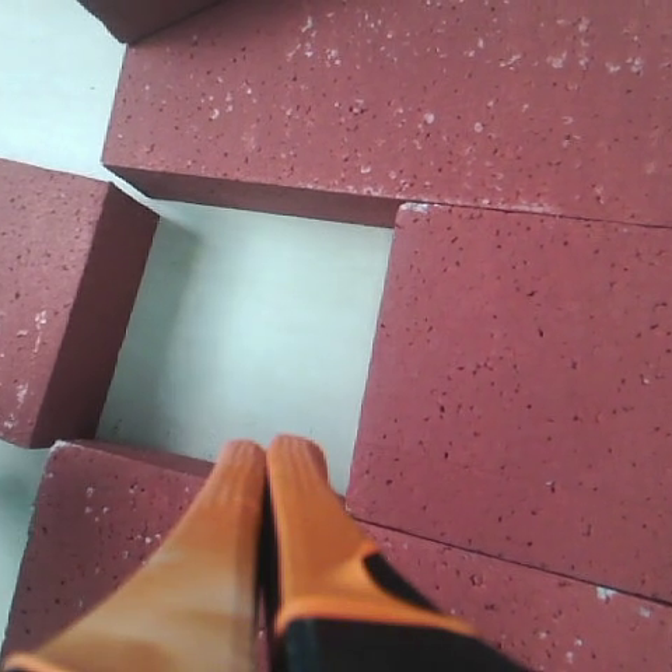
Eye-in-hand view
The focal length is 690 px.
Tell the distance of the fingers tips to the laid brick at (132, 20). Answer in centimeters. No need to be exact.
about 25cm

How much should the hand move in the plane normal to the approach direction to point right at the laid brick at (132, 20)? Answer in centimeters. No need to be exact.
6cm left, 8cm up

